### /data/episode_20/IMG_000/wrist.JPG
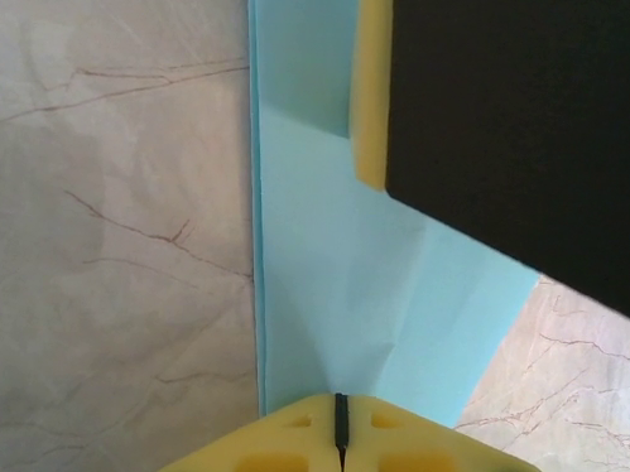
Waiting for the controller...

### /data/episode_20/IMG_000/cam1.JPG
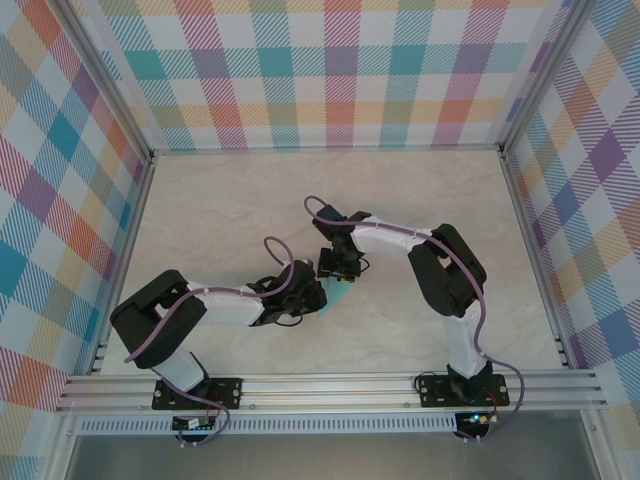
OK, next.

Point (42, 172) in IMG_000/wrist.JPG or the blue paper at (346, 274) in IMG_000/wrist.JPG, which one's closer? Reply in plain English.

Point (42, 172) in IMG_000/wrist.JPG is nearer.

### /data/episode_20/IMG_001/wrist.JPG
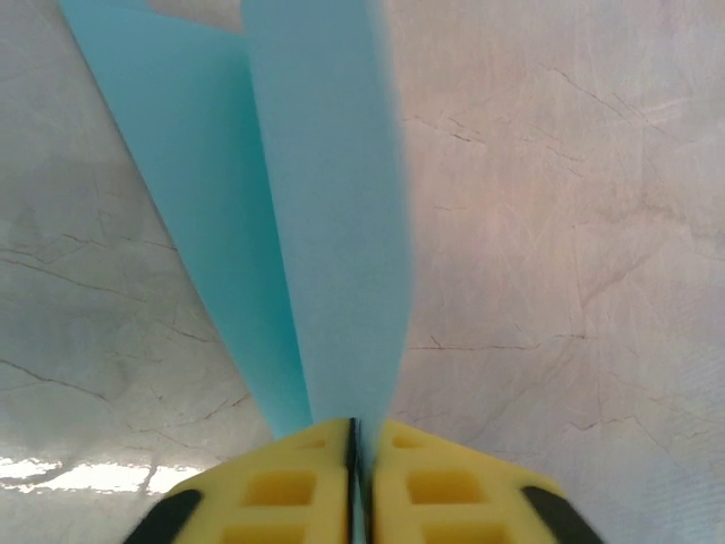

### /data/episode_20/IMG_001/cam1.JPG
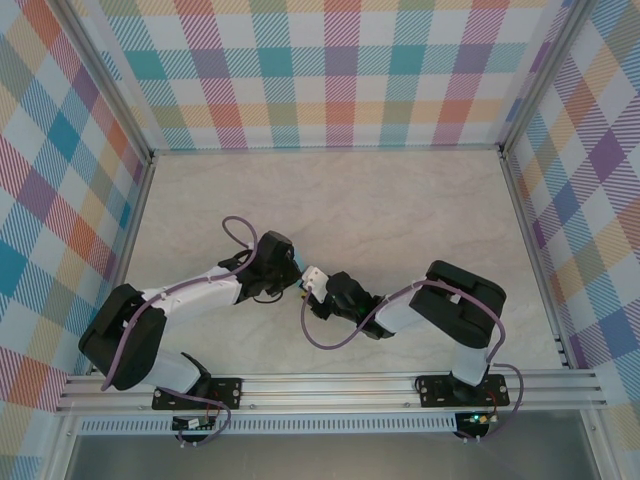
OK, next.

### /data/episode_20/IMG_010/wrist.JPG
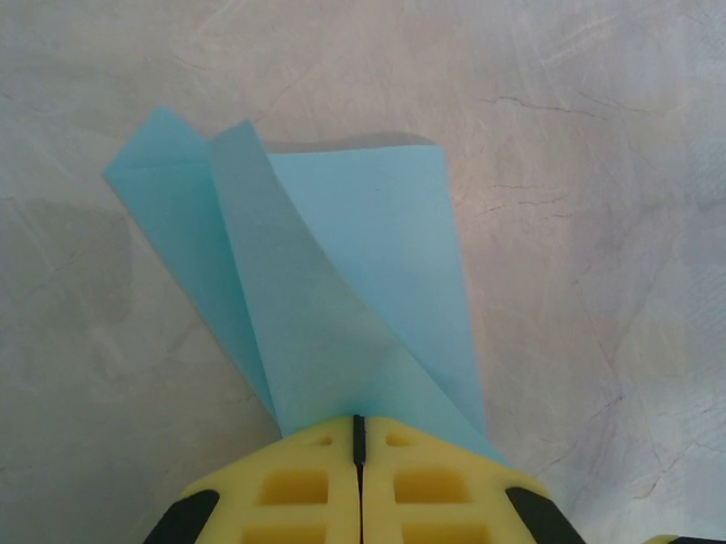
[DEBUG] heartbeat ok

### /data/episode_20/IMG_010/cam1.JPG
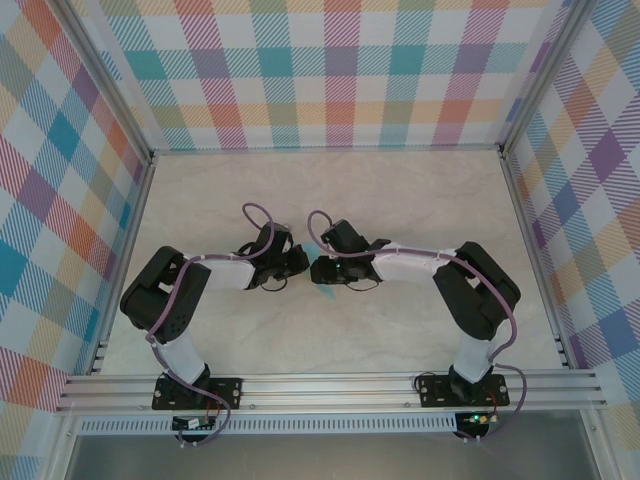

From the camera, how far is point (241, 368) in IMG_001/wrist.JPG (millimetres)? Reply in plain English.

That's 133 mm.

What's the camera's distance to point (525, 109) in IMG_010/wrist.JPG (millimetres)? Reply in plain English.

Roughly 141 mm from the viewpoint.

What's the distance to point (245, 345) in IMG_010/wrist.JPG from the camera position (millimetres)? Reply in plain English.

The camera is 88 mm from point (245, 345) in IMG_010/wrist.JPG.

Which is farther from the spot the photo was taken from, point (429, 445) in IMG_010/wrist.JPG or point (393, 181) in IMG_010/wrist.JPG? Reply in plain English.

Probably point (393, 181) in IMG_010/wrist.JPG.

